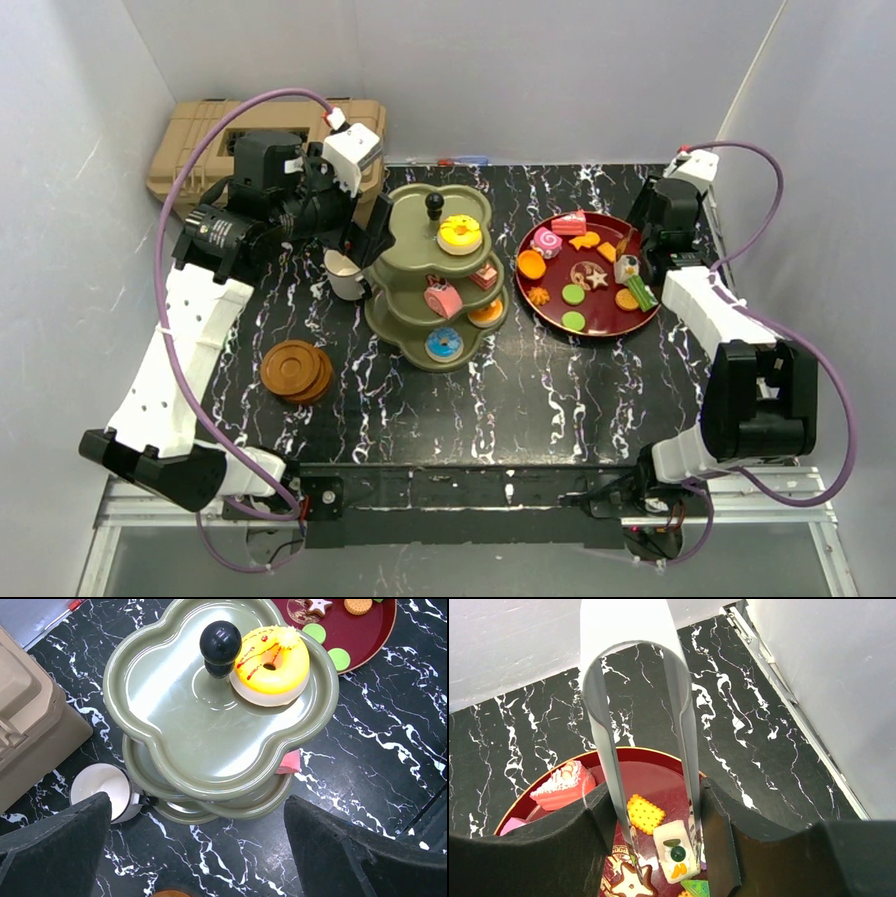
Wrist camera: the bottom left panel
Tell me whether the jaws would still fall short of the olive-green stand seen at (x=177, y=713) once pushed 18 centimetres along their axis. No
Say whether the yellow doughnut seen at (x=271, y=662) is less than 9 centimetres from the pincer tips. No
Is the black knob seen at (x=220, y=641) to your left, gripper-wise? No
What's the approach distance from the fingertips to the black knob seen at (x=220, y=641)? 9.9 centimetres
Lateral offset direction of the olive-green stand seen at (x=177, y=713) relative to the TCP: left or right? Left
